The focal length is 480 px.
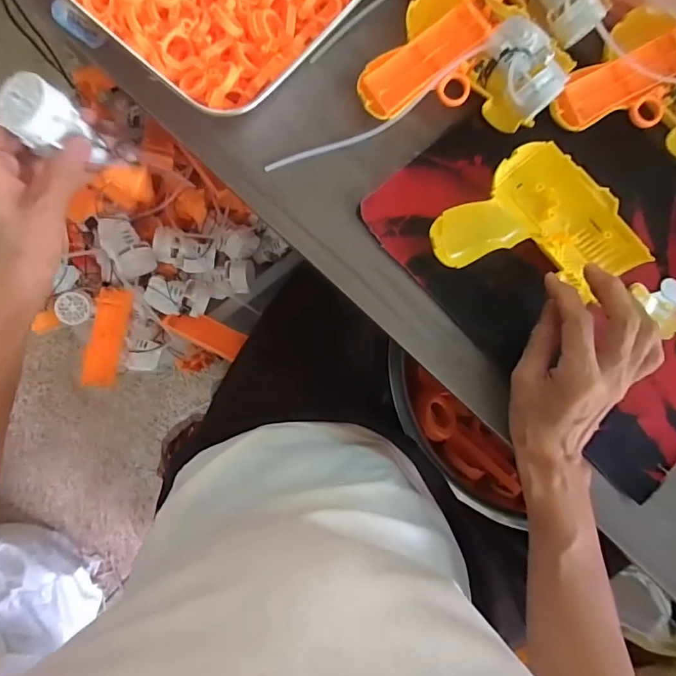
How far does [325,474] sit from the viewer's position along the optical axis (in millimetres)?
395

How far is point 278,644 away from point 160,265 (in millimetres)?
436

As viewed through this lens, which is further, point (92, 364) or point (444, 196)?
point (92, 364)

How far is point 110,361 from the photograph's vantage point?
20.60 inches

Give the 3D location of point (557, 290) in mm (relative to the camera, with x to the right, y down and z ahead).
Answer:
(151, -34, 332)

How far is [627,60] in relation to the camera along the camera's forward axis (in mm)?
372

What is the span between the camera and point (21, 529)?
964 millimetres

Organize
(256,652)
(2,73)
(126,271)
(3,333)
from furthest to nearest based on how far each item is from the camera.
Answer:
(2,73)
(126,271)
(3,333)
(256,652)

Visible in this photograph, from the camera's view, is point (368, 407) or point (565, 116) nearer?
point (565, 116)

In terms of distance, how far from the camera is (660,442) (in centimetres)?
39.2

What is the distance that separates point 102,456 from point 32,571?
9.02 inches

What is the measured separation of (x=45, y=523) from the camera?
1.030 meters

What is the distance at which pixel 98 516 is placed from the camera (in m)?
1.039

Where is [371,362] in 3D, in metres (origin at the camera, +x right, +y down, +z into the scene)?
(0.037, 0.025, 0.543)

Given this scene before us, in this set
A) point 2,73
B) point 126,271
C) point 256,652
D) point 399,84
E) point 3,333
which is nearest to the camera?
point 256,652

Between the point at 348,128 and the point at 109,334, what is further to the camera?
the point at 109,334

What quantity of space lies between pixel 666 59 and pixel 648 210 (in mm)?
119

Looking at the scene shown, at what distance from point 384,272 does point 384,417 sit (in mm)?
220

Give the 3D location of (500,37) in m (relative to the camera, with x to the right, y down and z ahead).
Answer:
(0.122, -0.227, 0.347)

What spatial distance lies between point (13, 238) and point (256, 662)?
268mm

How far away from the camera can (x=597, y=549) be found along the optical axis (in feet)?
1.183

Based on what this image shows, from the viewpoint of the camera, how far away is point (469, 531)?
51.1cm

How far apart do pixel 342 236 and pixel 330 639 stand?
0.872 feet
